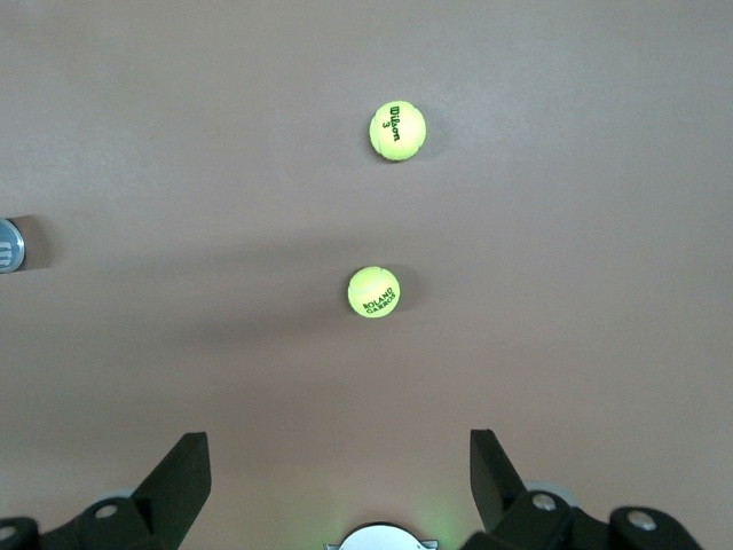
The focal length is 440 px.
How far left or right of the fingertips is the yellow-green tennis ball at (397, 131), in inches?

Something like 1.9in to the right.

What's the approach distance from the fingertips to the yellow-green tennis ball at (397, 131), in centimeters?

Looks like 38.4cm.

